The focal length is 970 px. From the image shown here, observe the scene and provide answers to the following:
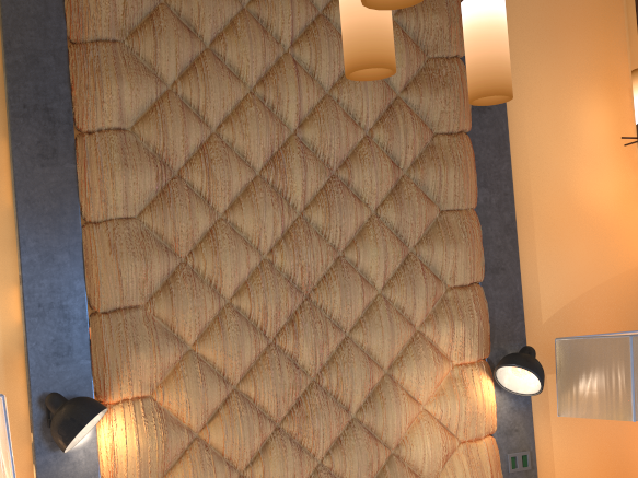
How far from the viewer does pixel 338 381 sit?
3.41m

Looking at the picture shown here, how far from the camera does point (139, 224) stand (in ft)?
10.5

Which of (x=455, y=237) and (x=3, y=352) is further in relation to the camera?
(x=455, y=237)

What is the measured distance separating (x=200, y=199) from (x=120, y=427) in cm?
80

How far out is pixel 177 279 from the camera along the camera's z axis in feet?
10.6

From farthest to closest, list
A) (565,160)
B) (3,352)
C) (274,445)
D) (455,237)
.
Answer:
(565,160) → (455,237) → (274,445) → (3,352)

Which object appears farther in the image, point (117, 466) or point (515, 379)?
point (515, 379)

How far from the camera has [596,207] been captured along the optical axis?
4092 millimetres

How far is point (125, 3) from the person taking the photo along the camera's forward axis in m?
3.25

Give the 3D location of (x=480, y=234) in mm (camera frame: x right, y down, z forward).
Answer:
(625, -16, 3749)

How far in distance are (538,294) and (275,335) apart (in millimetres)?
1188

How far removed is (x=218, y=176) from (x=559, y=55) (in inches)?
65.1

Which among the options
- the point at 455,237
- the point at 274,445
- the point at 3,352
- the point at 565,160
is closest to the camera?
the point at 3,352

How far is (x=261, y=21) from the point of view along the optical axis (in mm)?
3486

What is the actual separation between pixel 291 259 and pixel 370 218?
366mm

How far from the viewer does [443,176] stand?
368 cm

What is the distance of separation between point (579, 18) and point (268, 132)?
5.19ft

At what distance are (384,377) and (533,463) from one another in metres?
0.75

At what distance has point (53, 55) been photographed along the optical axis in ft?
10.4

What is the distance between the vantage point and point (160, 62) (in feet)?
10.8

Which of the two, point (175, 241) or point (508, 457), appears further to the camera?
point (508, 457)

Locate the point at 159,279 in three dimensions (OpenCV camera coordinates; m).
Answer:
(-0.53, 0.13, 3.21)

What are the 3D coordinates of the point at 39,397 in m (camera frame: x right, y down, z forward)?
(-0.88, 0.50, 3.03)
